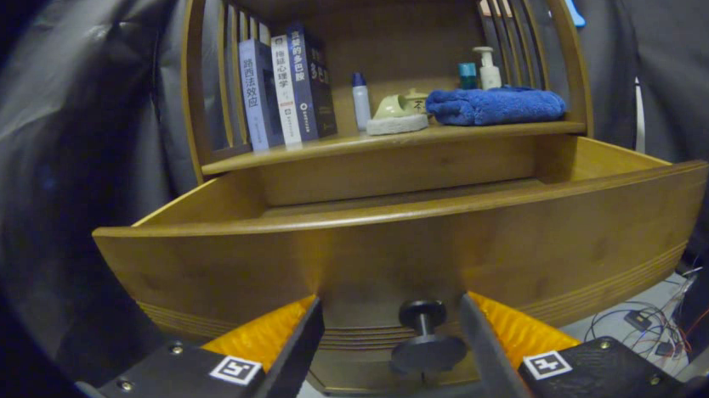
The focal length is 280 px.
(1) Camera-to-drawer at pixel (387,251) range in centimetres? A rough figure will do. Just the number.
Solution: 13
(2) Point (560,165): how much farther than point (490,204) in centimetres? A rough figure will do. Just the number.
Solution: 21
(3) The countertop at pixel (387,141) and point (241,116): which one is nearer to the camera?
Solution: countertop at pixel (387,141)
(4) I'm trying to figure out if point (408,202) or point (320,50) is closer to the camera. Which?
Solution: point (408,202)
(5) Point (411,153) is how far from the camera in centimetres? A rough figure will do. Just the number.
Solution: 44
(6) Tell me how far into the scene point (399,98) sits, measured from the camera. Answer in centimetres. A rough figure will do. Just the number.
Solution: 37
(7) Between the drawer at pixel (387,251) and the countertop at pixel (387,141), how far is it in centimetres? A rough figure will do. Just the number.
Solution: 21
